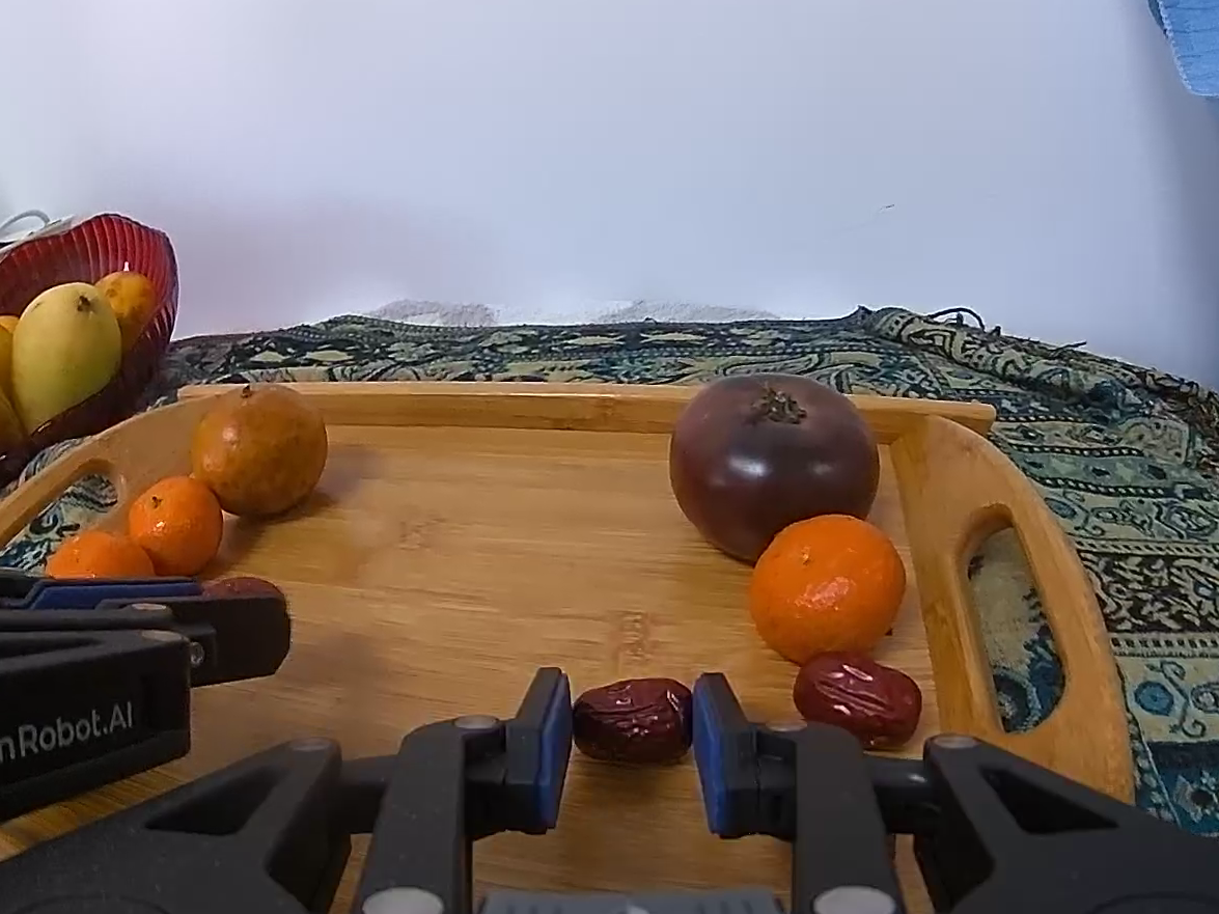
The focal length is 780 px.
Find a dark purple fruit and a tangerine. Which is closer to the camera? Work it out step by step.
Dark purple fruit: at (773, 467), depth ≈ 21.5 cm
Tangerine: at (829, 602), depth ≈ 18.2 cm
Comparison: 18.2 < 21.5
Closer to the camera: tangerine
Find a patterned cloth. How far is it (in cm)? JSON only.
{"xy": [1211, 587], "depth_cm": 22.1}
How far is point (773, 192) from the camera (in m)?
0.493
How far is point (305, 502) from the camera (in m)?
0.277
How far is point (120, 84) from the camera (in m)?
0.488
